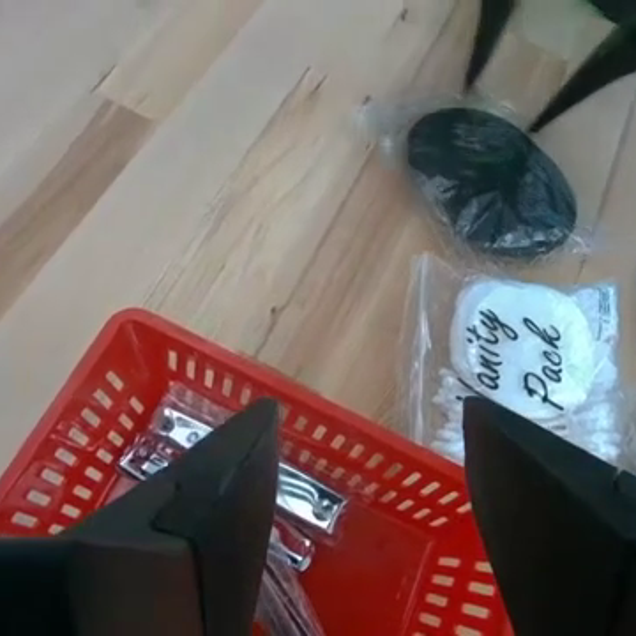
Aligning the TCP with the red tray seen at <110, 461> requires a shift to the left.
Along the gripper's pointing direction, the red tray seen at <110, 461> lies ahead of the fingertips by 8.2 centimetres.
